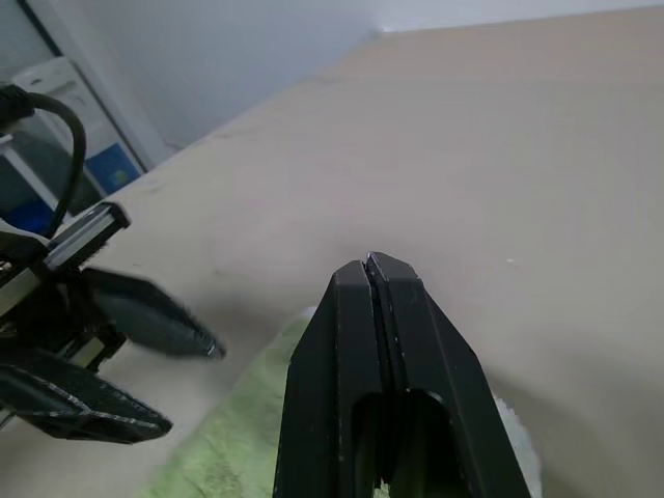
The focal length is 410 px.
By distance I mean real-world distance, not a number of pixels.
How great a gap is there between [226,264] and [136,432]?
21.3 centimetres

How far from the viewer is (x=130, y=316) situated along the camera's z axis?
15.5cm

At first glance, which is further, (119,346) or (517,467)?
(119,346)

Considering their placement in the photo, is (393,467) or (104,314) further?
(104,314)

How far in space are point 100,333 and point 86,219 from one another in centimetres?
4.8

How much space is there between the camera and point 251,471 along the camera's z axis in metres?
0.17

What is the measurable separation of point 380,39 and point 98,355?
0.72 m

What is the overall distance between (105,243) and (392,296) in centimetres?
14.6

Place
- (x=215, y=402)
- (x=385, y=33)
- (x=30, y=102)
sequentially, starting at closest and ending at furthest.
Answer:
(x=30, y=102) < (x=215, y=402) < (x=385, y=33)

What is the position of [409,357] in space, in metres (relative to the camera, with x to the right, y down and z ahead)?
(0.013, 0.017, 0.062)

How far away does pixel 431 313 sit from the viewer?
70 millimetres

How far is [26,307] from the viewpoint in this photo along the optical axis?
0.481 feet

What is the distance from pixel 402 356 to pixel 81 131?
0.573 feet

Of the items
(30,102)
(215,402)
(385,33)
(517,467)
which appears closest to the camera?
(517,467)

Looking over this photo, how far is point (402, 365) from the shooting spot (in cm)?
6.2

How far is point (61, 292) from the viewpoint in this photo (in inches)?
6.17

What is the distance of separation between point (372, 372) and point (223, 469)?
5.81 inches

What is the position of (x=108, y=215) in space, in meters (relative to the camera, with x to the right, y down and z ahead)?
(-0.092, -0.014, 0.171)

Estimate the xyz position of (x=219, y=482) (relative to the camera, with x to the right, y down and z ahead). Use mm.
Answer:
(-45, 99, 172)

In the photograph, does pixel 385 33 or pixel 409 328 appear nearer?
pixel 409 328

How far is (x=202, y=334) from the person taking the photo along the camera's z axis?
0.15 metres

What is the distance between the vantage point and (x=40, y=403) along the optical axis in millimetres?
106

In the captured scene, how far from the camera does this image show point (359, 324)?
0.07 m
